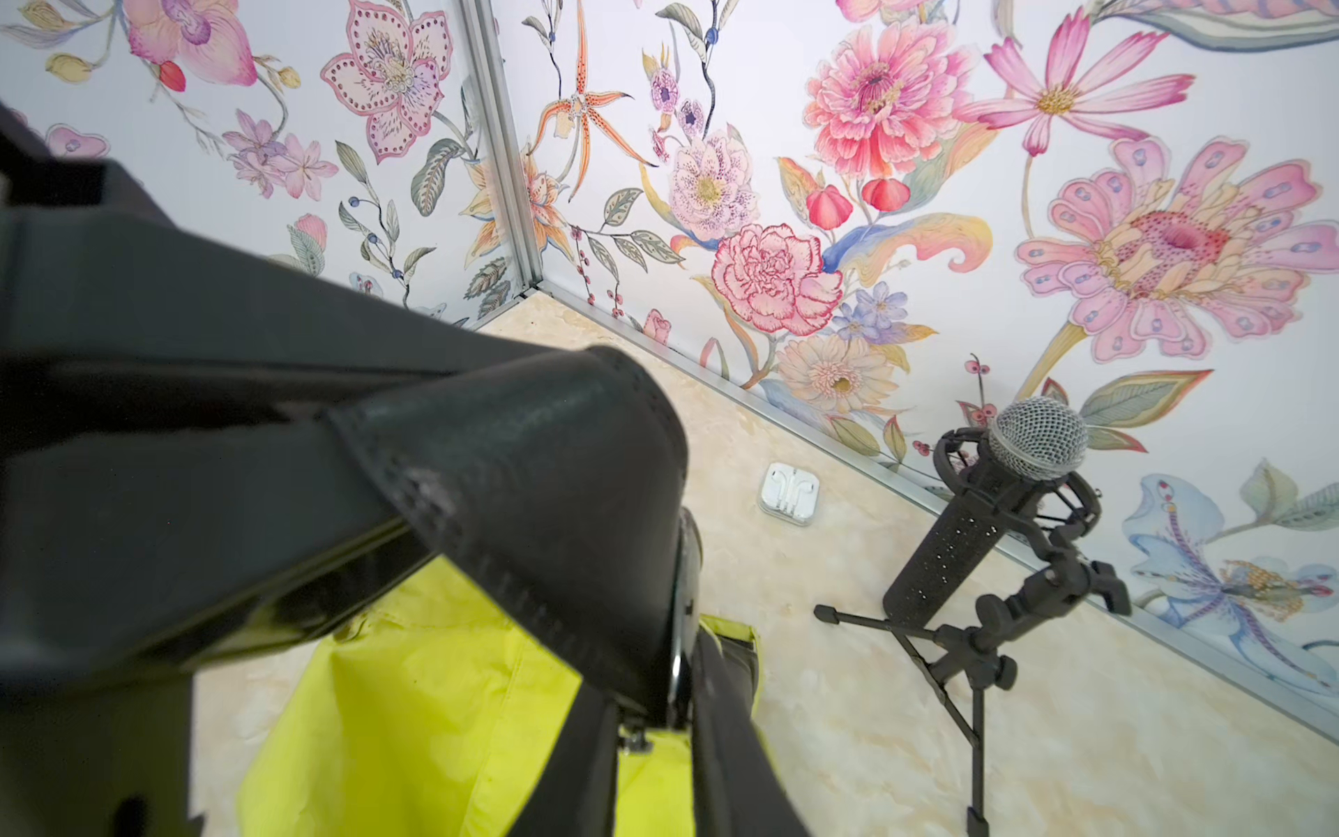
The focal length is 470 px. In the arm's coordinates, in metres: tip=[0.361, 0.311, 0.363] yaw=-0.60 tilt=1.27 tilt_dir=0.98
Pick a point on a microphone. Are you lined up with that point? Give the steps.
Microphone: at (1034, 440)
Going straight down, the gripper lands at: (657, 668)
Gap right in the picture ~ 0.238 m
Gap up in the picture ~ 0.167 m
Picture right, in the arm's axes = (cos(yaw), sin(yaw)) = (cos(-0.60), sin(-0.60)) = (0.825, -0.565)
Picture up, in the arm's axes = (-sin(yaw), cos(yaw)) = (0.565, 0.825)
Move = gap right * picture right + gap up * picture up = 0.238 * (0.825, -0.565) + 0.167 * (0.565, 0.825) = (0.291, 0.003) m
New position = tip + move = (0.361, 0.311) + (0.291, 0.003) = (0.652, 0.314) m
Distance to move = sqrt(0.291**2 + 0.003**2) = 0.291 m
Lined up (within 0.02 m)? 0.291 >= 0.02, so no
